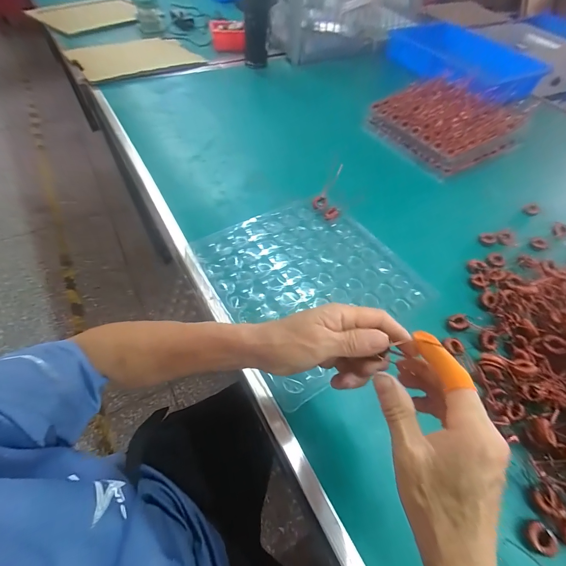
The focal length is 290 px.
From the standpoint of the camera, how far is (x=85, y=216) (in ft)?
4.67

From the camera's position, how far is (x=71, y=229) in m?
1.36

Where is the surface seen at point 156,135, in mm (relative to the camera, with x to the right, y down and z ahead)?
(-286, -332, 655)

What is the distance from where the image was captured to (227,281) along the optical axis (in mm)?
436

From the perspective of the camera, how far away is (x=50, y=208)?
1.43 m

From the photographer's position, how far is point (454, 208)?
59.5 cm

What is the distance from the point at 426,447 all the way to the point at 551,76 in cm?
158.1

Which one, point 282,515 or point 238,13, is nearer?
point 282,515

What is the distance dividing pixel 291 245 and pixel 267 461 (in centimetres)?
35.1

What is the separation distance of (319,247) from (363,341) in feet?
0.90

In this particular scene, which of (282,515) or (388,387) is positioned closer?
(388,387)

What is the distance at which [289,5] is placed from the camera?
0.92m

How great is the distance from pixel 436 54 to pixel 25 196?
1.94 metres

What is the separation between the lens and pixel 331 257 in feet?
1.58

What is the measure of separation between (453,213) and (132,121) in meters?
0.73

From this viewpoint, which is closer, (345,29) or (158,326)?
(158,326)

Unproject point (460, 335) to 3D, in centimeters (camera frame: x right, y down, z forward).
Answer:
(25.6, 7.5, 42.0)

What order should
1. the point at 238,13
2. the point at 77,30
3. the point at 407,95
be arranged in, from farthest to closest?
1. the point at 238,13
2. the point at 77,30
3. the point at 407,95

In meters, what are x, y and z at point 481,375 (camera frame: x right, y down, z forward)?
(0.259, 0.121, 0.378)

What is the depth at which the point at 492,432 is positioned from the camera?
7.47 inches

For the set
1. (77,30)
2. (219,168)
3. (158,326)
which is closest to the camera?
(158,326)

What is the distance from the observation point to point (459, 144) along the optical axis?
2.061 ft

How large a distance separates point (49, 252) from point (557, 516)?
1662mm
